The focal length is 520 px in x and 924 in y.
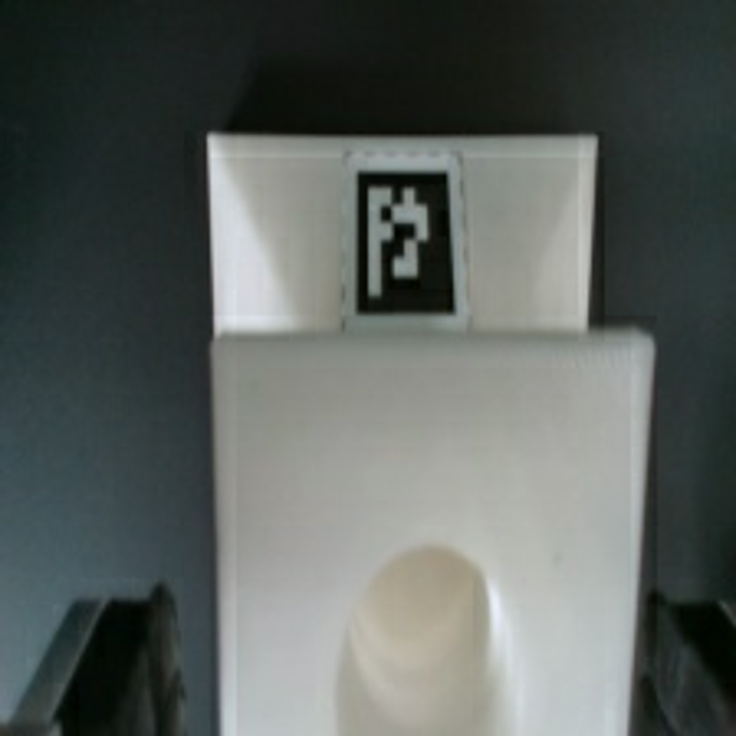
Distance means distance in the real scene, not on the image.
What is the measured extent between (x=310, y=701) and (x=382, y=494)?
21 millimetres

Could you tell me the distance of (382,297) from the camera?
0.333 feet

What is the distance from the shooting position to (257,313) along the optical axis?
0.122 metres

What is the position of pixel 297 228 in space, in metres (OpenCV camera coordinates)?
(-0.017, -0.016, 0.113)

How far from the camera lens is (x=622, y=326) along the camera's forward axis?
0.436 ft

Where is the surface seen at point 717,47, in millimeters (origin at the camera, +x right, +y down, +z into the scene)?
(83, -43, 125)

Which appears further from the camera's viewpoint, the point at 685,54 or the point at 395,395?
the point at 685,54

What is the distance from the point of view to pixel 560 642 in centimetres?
7.8

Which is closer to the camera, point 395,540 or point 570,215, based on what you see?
point 395,540

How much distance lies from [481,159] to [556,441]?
0.191 ft

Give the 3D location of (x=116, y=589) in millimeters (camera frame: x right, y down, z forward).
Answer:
(-69, 34, 139)

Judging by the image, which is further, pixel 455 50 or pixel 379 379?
pixel 455 50

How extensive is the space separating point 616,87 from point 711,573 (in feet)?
0.260

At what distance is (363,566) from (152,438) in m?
0.082

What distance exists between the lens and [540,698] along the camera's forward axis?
0.258 ft

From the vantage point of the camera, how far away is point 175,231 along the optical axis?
0.128 metres

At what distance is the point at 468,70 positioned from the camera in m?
0.125

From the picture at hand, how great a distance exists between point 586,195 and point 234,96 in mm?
87

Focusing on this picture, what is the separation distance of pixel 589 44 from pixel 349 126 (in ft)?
0.192

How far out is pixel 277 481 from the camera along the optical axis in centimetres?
7.3

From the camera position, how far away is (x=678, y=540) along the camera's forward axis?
0.141 metres
